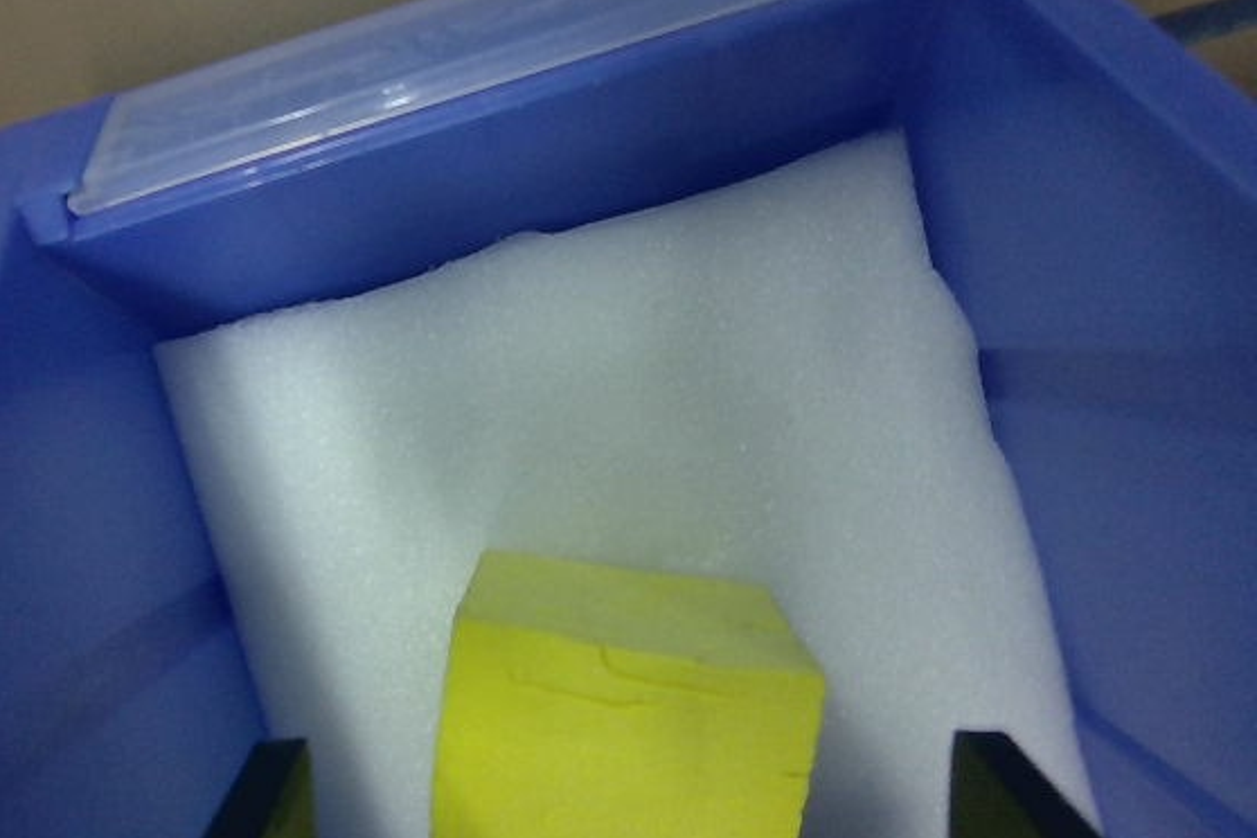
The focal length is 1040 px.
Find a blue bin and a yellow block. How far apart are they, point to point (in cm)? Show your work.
Blue bin: pixel (37, 717), depth ≈ 15.9 cm
Yellow block: pixel (634, 712), depth ≈ 16.9 cm
Gap in the image plane ≈ 9.2 cm
Depth gap = 16.9 - 15.9 = 1.0 cm
Distance = √(gap in the image plane² + depth gap²) = √(9.2² + 1.0²) = 9.3 cm
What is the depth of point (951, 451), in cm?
22.4
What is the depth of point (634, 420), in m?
0.23
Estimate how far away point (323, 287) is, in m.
0.23
